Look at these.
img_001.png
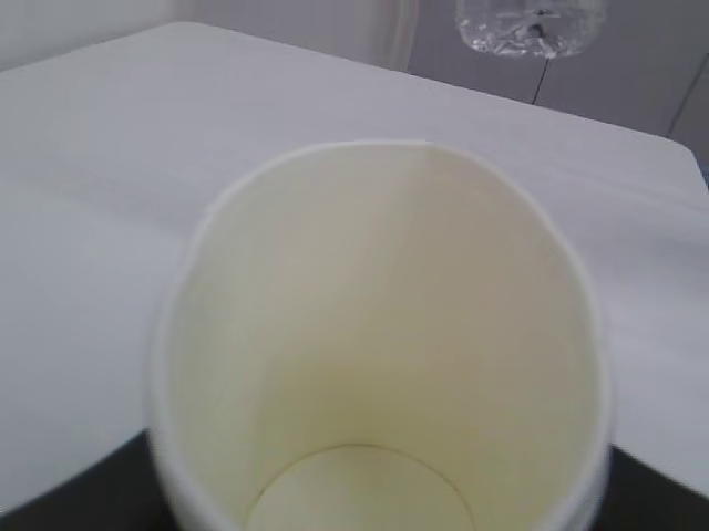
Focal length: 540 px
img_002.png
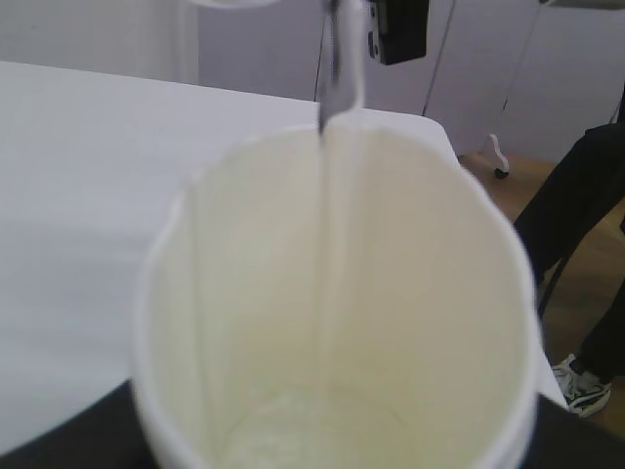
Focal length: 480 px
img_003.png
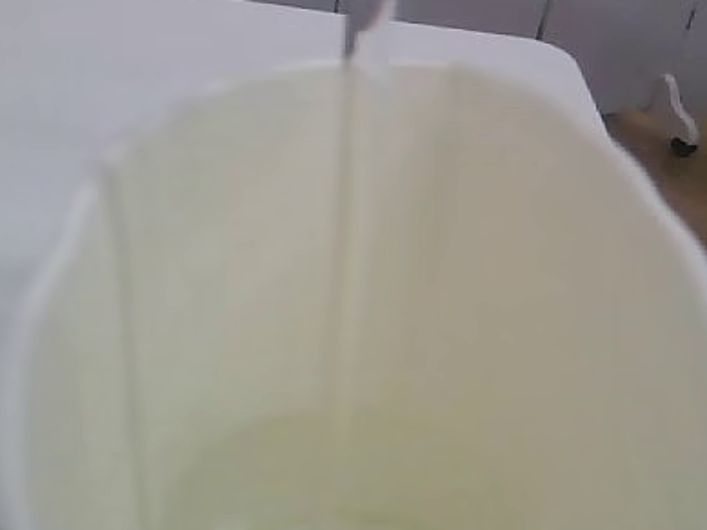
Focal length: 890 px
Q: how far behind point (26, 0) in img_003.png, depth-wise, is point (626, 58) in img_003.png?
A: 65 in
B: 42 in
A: B
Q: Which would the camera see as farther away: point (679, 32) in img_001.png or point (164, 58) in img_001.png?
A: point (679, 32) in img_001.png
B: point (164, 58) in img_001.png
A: A
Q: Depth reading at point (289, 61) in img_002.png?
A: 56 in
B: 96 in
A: A
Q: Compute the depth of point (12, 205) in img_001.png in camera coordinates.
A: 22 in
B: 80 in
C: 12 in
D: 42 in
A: C
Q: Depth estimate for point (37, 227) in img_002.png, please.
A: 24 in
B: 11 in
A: B
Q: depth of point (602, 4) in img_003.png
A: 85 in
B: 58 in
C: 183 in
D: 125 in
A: B
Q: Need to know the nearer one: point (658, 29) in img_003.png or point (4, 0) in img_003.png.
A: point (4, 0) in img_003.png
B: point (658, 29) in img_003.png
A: A
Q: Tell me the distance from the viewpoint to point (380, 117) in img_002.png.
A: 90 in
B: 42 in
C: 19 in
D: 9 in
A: C
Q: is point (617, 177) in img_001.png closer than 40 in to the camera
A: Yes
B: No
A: A
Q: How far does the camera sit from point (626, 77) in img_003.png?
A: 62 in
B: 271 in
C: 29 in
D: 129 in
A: A
